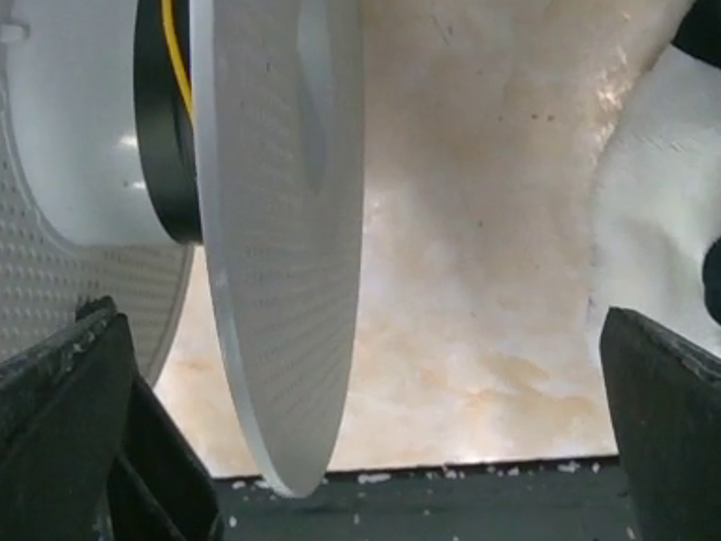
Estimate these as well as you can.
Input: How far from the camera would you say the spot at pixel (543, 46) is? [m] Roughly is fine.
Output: 0.27 metres.
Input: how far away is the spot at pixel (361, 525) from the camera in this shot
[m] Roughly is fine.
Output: 0.40 metres.
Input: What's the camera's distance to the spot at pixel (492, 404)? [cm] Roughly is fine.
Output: 35 centimetres.
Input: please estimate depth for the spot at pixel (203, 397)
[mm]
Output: 417 millimetres.
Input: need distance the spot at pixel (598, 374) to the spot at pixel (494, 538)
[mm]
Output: 102 millimetres.
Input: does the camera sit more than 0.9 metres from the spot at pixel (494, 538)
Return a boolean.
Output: False
